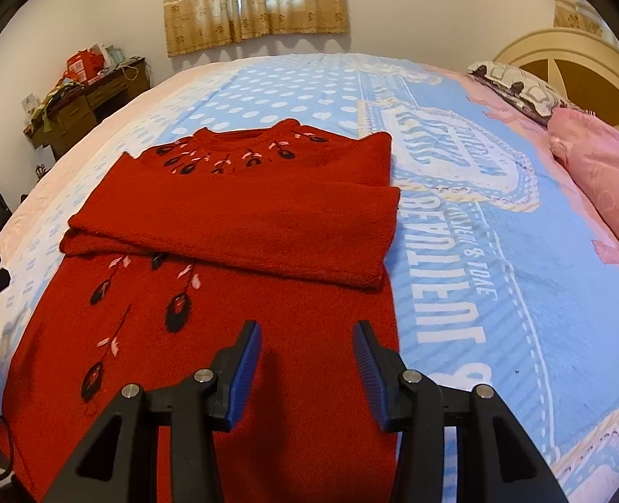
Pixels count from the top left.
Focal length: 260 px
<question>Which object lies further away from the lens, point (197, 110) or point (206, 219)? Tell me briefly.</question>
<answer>Point (197, 110) is farther.</answer>
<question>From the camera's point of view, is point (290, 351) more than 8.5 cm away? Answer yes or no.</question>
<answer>Yes.</answer>
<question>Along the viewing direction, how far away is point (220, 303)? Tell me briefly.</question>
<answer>Around 15.8 cm.</answer>
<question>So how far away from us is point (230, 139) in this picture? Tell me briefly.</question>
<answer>Looks like 34.1 cm.</answer>
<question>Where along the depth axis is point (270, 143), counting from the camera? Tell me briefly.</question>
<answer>That's 31.8 cm.</answer>
